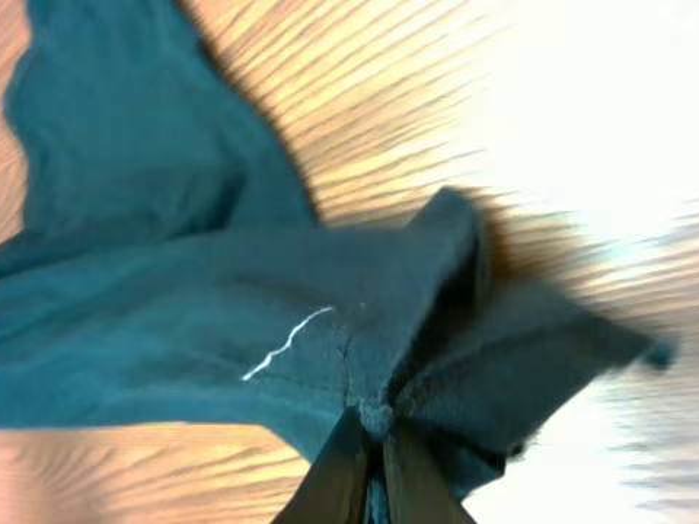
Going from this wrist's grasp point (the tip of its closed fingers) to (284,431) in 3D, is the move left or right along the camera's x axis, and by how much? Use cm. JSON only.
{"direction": "left", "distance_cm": 4.7}

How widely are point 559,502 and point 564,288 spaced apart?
0.11m

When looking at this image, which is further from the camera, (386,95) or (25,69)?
(25,69)

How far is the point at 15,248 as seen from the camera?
0.44m

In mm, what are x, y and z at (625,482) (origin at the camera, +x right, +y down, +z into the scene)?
(128, 102, 211)

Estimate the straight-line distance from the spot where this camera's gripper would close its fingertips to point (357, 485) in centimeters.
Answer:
3.2

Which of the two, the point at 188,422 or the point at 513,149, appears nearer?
the point at 513,149

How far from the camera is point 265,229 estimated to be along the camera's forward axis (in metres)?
0.30

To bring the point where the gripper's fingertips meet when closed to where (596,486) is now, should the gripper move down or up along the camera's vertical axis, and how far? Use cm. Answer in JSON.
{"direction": "down", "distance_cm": 7.3}

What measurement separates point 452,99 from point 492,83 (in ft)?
0.07

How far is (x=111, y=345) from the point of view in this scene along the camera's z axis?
0.35 m

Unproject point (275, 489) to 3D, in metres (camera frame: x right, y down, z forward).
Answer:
(-0.051, 0.159, 0.333)

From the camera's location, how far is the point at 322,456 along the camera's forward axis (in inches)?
2.81

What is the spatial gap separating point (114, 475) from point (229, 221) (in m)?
0.29

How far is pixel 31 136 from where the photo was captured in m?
0.44

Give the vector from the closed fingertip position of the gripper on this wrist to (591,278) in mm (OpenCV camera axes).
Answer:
(106, -27, 114)

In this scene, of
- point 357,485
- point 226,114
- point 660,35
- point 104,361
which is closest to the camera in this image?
point 357,485

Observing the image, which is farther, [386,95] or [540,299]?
[386,95]

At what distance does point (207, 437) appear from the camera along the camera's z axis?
14.41 inches

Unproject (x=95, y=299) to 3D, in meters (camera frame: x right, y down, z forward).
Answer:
(-0.191, 0.028, 0.366)

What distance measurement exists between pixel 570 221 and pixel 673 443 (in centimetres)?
10.7

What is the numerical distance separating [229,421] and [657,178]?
0.31 meters

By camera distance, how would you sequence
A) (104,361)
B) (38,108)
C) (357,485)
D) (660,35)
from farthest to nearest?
1. (38,108)
2. (104,361)
3. (660,35)
4. (357,485)

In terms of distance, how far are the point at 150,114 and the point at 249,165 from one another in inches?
4.19

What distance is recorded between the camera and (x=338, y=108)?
27.1cm

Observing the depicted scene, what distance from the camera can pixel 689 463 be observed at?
196mm

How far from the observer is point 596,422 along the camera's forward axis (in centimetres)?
21.5
